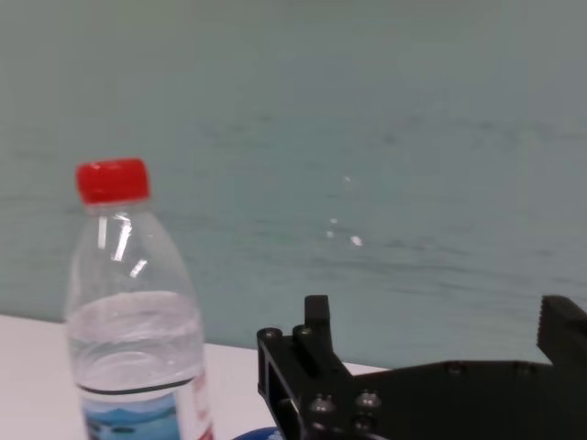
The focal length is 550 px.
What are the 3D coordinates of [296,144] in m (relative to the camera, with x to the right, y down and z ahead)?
(-0.005, -0.079, 0.522)

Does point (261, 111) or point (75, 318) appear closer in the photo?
point (75, 318)

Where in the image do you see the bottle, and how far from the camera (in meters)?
[138,321], 0.257 meters

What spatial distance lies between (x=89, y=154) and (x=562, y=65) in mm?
487

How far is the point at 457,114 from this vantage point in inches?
17.94

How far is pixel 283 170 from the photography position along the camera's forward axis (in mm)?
535

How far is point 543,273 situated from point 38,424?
1.447 feet

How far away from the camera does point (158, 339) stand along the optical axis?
260 millimetres

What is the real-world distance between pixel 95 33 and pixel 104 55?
0.077 feet

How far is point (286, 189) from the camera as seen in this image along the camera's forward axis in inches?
21.23

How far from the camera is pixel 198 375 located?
0.905 ft

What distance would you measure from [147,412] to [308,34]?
0.353 m

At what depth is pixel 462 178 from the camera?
1.534ft

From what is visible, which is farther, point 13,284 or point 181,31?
point 13,284

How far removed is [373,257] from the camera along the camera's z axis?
1.705 ft

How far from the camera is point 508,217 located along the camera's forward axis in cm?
46.1

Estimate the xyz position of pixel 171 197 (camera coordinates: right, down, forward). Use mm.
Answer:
(-140, -33, 600)

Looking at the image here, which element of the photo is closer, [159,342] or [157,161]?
[159,342]
